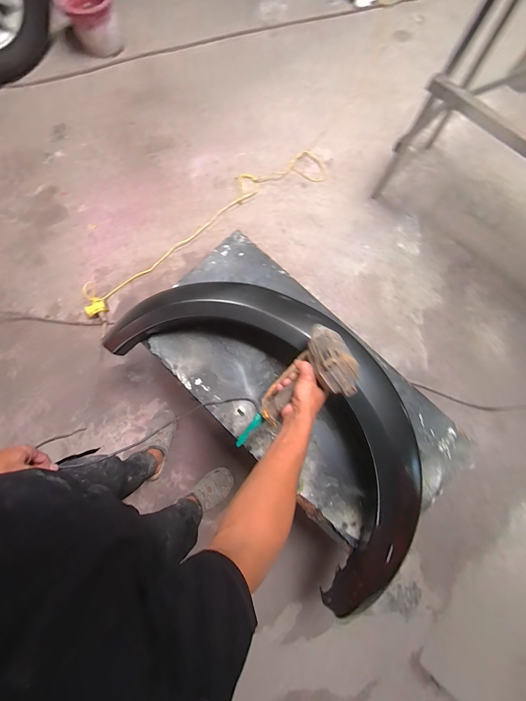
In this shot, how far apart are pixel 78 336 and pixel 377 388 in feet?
3.967

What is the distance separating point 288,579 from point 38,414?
118.8cm

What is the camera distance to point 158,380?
4.252ft

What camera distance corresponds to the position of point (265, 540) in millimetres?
350

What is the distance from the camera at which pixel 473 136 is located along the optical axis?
4.911 feet

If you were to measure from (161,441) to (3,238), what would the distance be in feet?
3.816

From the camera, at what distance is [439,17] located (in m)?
1.713

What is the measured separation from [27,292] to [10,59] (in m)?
1.213

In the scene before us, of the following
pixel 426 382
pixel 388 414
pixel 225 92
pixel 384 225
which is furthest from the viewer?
pixel 225 92

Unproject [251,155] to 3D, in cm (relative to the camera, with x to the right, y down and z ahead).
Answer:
(-6.0, -97.5, 152.3)

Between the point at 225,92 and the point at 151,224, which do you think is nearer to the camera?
the point at 151,224

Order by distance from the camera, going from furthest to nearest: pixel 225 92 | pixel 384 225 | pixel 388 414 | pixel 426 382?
pixel 225 92 > pixel 384 225 > pixel 426 382 > pixel 388 414

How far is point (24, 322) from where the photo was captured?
1308 mm

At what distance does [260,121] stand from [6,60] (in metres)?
1.277

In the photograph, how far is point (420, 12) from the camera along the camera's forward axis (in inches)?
68.31

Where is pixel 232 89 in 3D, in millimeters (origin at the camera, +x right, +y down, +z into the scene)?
(-162, -1363, 1592)

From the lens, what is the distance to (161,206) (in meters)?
1.460

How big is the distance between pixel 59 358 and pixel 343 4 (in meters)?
2.416

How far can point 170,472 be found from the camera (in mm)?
1216

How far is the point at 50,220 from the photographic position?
1.402m

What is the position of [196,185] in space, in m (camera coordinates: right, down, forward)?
(-0.322, -0.805, 1.484)

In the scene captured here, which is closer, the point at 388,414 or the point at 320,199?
the point at 388,414

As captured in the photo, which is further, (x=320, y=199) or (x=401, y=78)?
(x=401, y=78)
